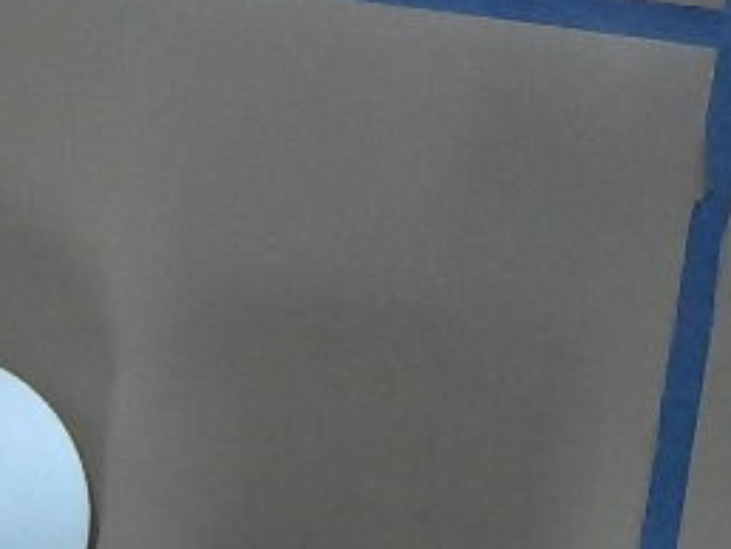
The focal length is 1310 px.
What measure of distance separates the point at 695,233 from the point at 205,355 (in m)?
0.136

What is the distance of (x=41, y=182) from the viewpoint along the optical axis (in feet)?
1.239

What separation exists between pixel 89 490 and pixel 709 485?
6.64 inches

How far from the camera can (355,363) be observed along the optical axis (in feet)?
1.165

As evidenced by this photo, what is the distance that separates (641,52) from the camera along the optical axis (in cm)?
34.0

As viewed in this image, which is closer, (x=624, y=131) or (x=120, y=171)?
(x=624, y=131)

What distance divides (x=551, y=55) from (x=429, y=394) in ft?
0.315

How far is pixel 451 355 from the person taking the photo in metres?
0.349

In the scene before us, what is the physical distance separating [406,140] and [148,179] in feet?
0.236

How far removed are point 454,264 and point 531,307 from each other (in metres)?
0.023

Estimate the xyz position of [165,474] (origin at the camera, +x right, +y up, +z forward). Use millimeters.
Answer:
(-54, -55, 367)

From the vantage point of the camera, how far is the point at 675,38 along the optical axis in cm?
33.9

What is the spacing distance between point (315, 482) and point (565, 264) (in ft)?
0.292

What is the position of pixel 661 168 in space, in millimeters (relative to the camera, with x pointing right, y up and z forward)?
(77, 28, 338)

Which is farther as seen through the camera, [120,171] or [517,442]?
[120,171]

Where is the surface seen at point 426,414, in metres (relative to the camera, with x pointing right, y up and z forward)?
(0.016, -0.037, 0.350)

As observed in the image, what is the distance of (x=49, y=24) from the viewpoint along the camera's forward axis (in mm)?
379

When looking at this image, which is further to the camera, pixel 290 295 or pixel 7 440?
pixel 290 295

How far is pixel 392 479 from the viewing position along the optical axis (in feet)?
1.153

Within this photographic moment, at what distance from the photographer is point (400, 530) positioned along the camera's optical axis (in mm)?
350

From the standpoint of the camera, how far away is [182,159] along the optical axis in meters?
0.368
